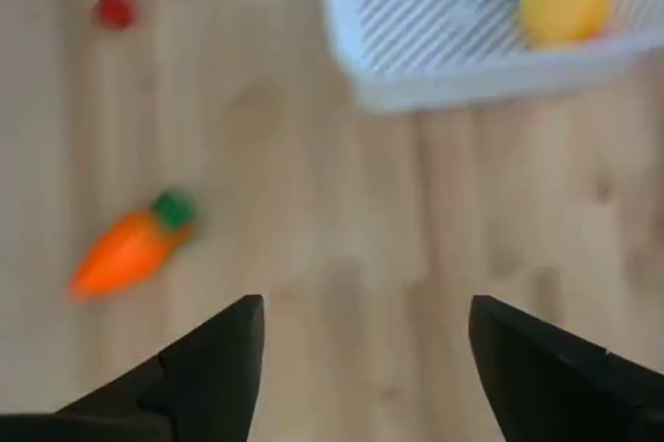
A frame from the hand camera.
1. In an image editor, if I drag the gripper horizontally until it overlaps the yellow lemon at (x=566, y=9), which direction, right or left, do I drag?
right
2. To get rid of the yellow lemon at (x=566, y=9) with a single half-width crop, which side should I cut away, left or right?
right
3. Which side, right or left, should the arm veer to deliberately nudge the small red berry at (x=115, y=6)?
left
